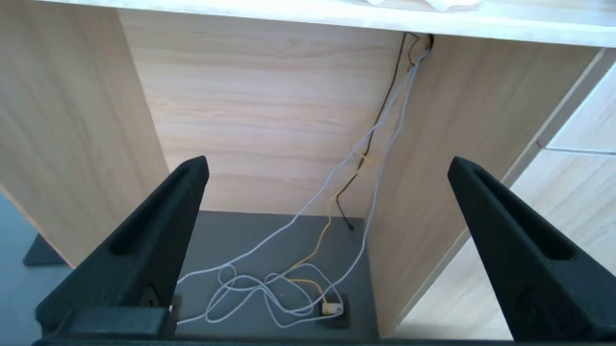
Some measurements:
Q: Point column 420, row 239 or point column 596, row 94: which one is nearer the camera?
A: point column 596, row 94
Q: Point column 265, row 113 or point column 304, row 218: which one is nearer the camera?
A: point column 265, row 113
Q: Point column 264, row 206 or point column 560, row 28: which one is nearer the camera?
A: point column 560, row 28
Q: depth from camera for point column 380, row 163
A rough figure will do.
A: 115 cm
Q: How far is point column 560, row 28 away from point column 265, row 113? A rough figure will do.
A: 80 cm
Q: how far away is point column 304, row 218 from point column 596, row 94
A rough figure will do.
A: 106 cm
